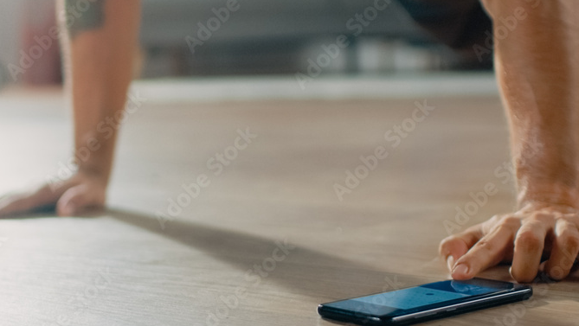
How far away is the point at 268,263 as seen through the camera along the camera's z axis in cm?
77

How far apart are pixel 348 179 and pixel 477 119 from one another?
4.10 feet

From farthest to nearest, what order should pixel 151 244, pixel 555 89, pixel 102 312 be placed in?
pixel 151 244 → pixel 555 89 → pixel 102 312

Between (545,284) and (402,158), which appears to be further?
(402,158)

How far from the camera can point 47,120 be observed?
278 cm

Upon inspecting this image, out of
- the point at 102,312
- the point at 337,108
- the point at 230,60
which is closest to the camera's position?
the point at 102,312

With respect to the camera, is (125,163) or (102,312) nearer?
(102,312)

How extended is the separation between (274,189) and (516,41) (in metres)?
0.58

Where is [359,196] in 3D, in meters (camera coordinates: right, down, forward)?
(0.10, 0.05, 1.17)

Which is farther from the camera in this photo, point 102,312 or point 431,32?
point 431,32

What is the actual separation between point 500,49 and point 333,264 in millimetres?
258

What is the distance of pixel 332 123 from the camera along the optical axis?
2474 mm

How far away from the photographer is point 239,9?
165 inches

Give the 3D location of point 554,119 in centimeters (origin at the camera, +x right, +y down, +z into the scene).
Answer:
(24, -4, 73)

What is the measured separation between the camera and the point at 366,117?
2.65 m

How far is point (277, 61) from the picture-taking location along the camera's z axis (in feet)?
14.8

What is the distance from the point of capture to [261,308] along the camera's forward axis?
0.62 m

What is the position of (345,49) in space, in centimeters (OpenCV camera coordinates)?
(31, -62, 439)

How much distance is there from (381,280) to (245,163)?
3.00 feet

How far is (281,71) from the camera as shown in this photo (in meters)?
4.53

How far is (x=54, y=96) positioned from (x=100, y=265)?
11.7 ft

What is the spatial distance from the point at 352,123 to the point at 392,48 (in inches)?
77.9

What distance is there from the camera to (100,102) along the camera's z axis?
44.4 inches
